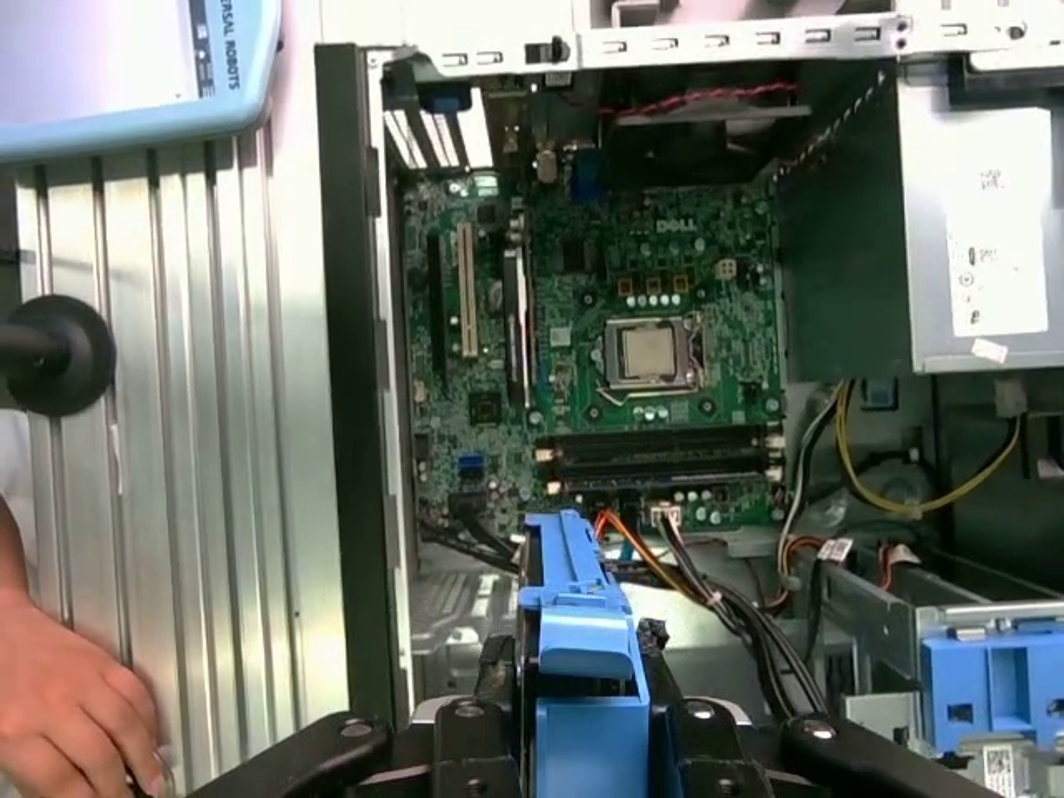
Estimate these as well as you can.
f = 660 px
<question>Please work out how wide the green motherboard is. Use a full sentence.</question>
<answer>The green motherboard measures 244 millimeters across.</answer>
